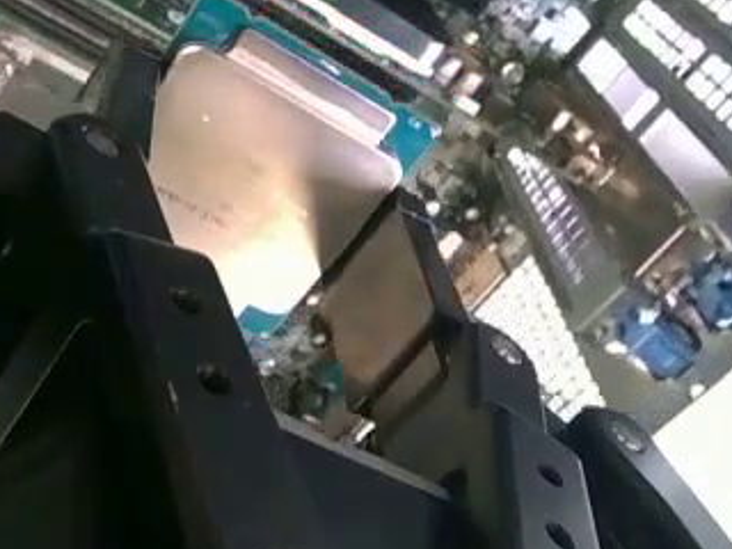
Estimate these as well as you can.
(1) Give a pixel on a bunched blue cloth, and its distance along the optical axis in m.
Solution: not found
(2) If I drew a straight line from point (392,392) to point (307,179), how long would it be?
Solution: 0.036 m
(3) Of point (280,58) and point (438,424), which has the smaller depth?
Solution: point (438,424)
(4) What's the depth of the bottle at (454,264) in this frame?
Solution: no bottle in this image
